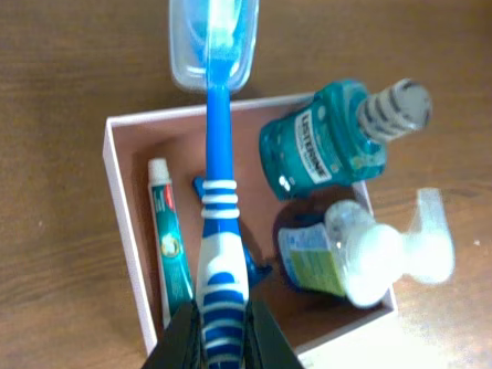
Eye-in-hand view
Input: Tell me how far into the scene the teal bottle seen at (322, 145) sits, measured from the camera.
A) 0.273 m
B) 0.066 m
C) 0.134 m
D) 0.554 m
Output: A
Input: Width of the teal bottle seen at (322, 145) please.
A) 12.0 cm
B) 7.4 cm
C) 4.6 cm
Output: B
